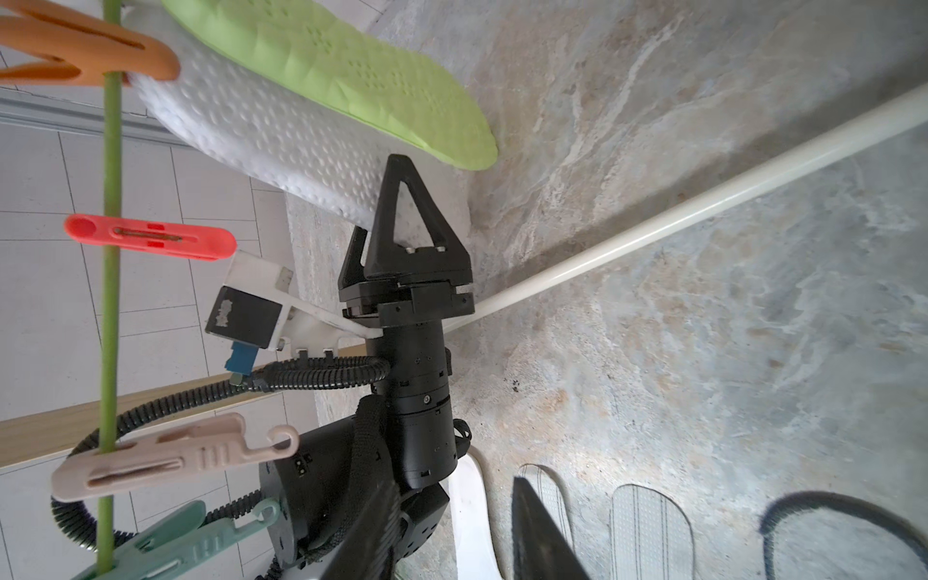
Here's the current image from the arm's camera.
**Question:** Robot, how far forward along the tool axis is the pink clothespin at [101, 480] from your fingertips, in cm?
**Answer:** 1.5 cm

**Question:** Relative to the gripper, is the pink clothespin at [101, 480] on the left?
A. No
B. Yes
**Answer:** B. Yes

